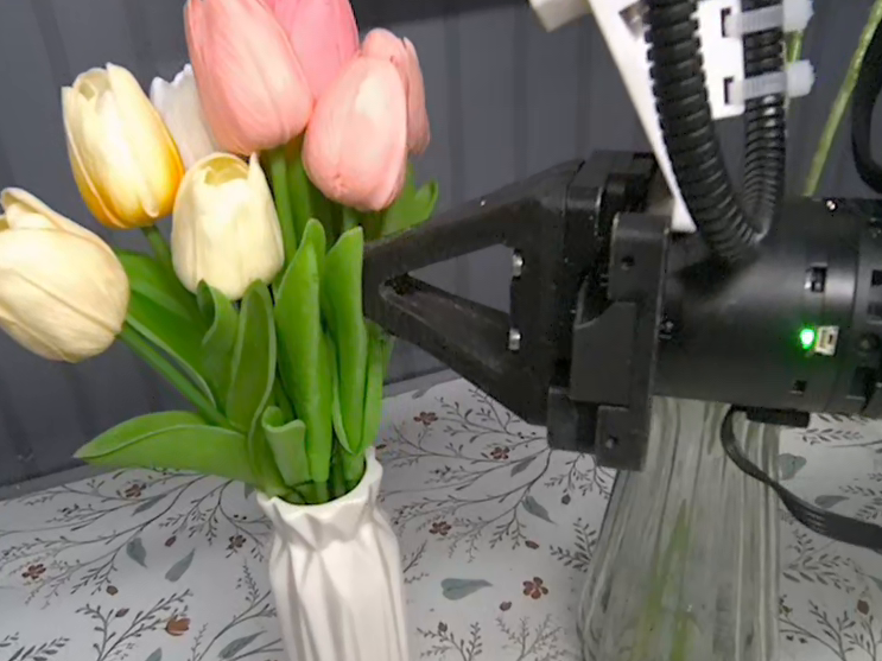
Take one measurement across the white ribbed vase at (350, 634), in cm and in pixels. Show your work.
Real size ≈ 5.5 cm
Edge pixels: (282, 647), (407, 624)
Size in the image = √((407 - 282)² + (647 - 624)²) = 127 px
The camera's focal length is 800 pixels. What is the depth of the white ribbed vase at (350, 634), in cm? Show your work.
Depth = focal length × real size / size in the image = 800 × 5.5 / 127 = 34.6 cm
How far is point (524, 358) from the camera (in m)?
0.231
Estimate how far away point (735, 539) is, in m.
0.353
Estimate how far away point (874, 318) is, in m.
0.199
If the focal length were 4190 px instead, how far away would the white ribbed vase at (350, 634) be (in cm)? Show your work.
Depth = focal length × real size / size in the image = 4190 × 5.5 / 127 = 181.5 cm
